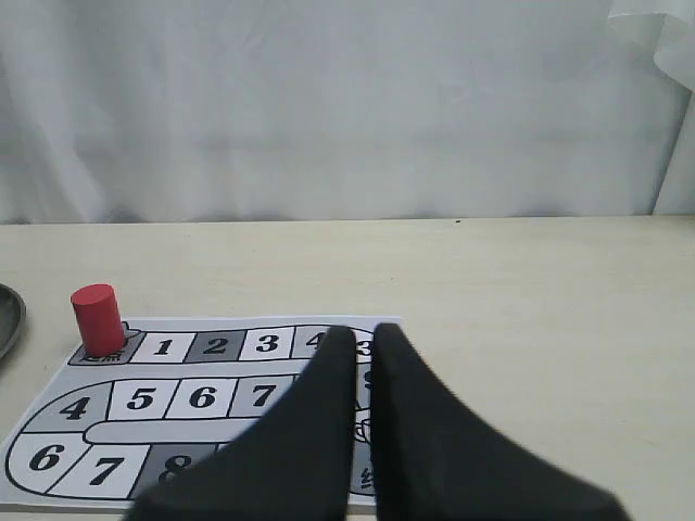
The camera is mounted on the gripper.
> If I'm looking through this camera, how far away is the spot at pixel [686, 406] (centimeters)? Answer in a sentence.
The spot at pixel [686, 406] sits about 40.8 cm away.
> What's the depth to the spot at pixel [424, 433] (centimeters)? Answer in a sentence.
I'd say 7.1 cm.
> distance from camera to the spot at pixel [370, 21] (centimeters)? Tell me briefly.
Somewhere near 64.1 cm.
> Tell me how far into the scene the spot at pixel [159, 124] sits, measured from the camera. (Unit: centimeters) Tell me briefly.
Roughly 69.6 cm from the viewpoint.
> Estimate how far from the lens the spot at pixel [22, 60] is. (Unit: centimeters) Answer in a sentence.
Its depth is about 66.0 cm.
